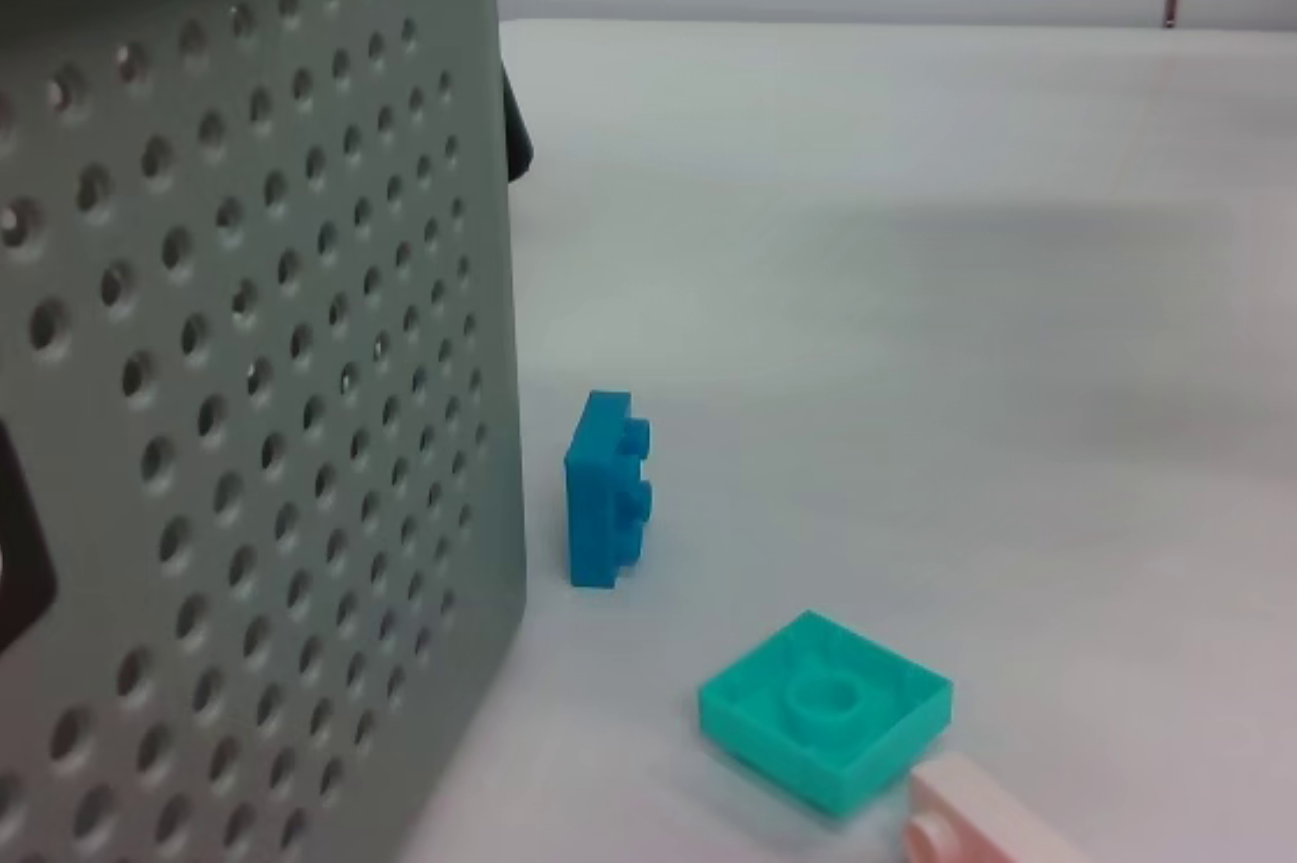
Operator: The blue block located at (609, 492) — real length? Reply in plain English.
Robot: Around 4.3 centimeters long.
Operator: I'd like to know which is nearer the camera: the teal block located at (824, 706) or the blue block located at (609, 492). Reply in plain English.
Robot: The teal block, by the look of it.
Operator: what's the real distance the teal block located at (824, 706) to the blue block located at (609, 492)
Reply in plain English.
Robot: Somewhere around 6.7 centimeters.
